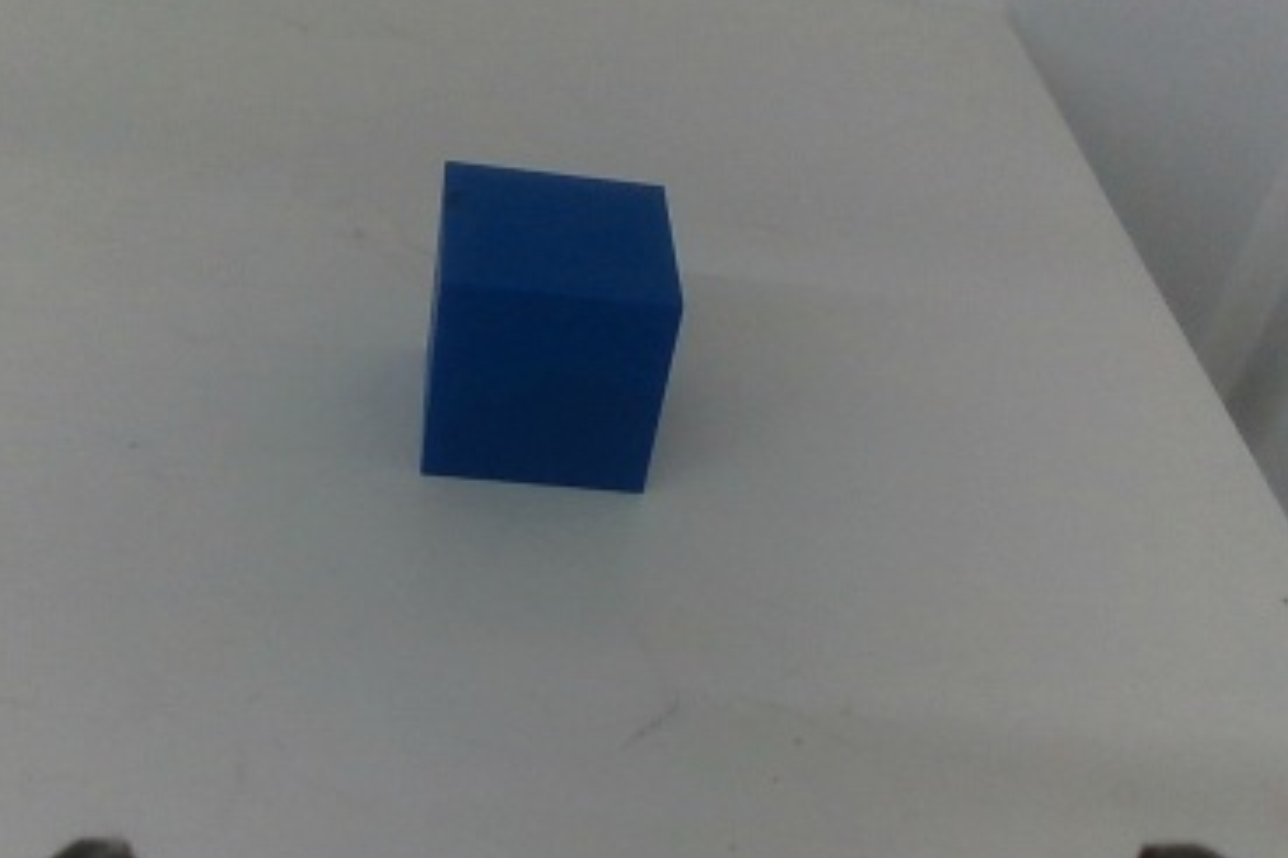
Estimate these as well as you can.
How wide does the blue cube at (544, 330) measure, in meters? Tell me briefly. The physical width of the blue cube at (544, 330) comes out to 0.052 meters.
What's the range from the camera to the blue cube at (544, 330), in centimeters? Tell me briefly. The blue cube at (544, 330) sits 33.4 centimeters from the camera.
